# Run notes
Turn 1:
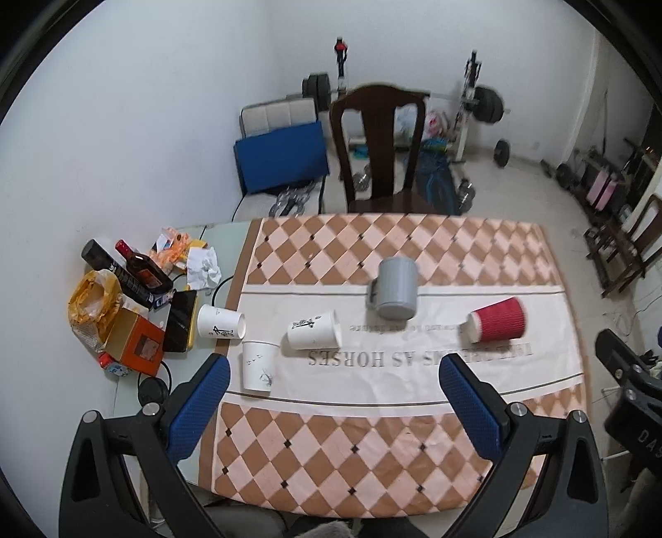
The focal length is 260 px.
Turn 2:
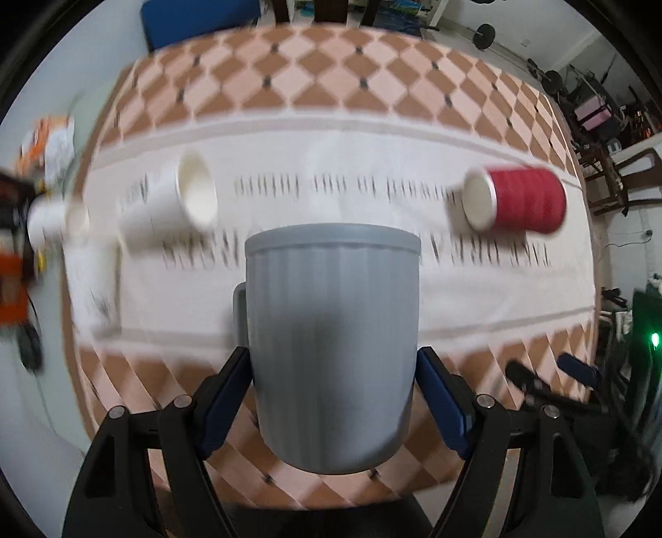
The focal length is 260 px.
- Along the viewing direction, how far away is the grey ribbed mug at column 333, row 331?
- approx. 77 mm
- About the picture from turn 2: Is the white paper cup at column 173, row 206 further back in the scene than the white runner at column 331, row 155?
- no
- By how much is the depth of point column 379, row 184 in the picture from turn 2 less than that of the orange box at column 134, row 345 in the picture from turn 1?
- 160 mm
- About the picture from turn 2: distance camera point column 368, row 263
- approx. 81 mm
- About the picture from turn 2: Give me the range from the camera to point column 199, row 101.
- approx. 244 mm
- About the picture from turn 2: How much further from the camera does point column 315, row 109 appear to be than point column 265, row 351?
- approx. 170 mm
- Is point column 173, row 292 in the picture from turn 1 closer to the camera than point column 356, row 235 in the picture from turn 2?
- no
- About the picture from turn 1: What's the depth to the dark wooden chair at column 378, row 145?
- approx. 1002 mm
